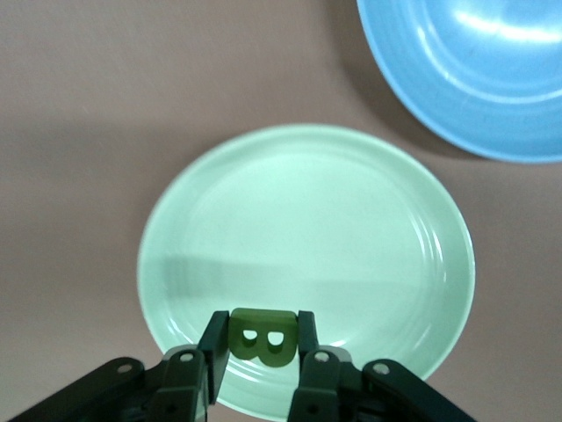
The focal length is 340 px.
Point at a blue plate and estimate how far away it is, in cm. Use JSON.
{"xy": [472, 66], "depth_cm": 17.8}
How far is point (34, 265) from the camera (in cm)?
22.9
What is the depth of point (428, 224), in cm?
20.2
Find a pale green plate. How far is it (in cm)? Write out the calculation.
Position in the image: (317, 219)
Opposite edges: (146, 228), (473, 261)
Size in pixels = √((473 - 146)² + (261 - 228)²) = 329 px
Real size ≈ 18.5 cm
Depth = focal length · real size / size in pixels = 340 · 18.5 / 329 = 19.1 cm
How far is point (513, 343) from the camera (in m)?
0.239
